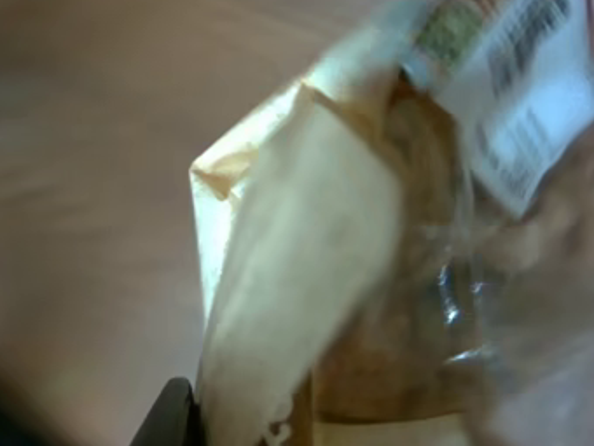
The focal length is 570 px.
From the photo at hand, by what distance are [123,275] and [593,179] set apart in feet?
0.892

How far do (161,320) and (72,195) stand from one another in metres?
0.106

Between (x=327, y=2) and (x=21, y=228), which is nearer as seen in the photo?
(x=327, y=2)

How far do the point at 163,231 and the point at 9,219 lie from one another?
0.485 feet

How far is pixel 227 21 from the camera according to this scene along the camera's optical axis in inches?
11.61

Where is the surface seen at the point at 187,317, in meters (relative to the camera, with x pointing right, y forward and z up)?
(-0.071, 0.362, -0.061)

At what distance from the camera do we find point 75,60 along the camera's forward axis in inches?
13.40

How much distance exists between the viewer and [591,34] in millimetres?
242

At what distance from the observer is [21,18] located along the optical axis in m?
0.348

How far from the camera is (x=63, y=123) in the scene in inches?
14.12

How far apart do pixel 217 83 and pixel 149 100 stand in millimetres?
49

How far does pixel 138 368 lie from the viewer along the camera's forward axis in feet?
1.290

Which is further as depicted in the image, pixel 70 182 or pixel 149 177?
pixel 70 182

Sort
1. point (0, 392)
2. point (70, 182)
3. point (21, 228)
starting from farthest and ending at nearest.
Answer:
point (0, 392)
point (21, 228)
point (70, 182)

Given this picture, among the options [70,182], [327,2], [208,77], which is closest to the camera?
[327,2]

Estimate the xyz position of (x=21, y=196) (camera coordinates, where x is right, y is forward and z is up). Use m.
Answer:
(-0.204, 0.395, 0.019)

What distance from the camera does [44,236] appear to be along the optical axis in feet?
1.302

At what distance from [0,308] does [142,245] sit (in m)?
0.177

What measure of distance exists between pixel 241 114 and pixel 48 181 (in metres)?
0.165

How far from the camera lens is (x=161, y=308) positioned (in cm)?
36.9

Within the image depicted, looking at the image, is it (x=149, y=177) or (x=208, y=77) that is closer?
(x=208, y=77)

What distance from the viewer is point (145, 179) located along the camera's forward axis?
0.345 m

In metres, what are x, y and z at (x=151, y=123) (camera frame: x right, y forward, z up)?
(-0.088, 0.331, 0.060)
